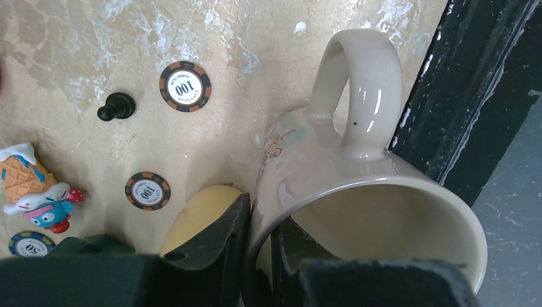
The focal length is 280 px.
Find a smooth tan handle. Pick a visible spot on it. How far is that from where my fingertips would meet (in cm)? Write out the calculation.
Where the fingertips would meet: at (260, 201), depth ~ 14.8 cm
Smooth tan handle: at (360, 59), depth ~ 9.3 cm
Ahead = object depth - fingertip depth = 9.3 - 14.8 = -5.5 cm
Right of the fingertips ~ 3.7 cm
Down from the fingertips ~ -5.7 cm
Distance = sqrt(ahead**2 + right**2 + down**2) = sqrt((-5.5)**2 + 3.7**2 + (-5.7)**2) = 8.7 cm
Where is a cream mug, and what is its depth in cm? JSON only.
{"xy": [373, 210], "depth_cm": 16.3}
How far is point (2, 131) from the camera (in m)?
0.22
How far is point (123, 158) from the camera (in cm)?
23.8
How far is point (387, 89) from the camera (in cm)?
9.0
